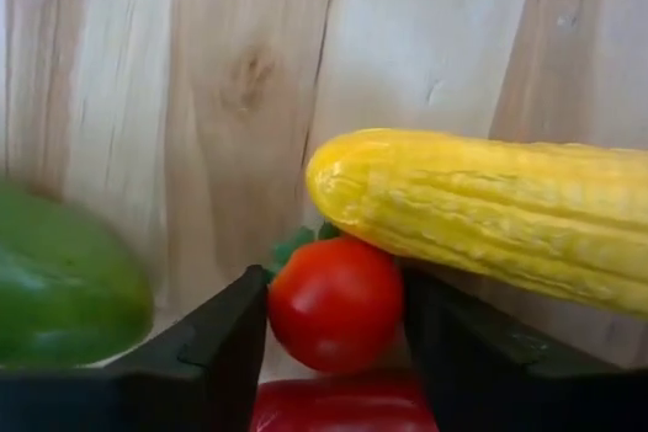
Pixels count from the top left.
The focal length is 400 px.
- Looking at this image, is the green fruit located at (26, 291) placed to the right or the left of the tomato located at (335, 292)?
a: right
b: left
- b
- Can you confirm whether the tomato located at (335, 292) is narrower than 0.016 metres?
a: Yes
b: No
- b
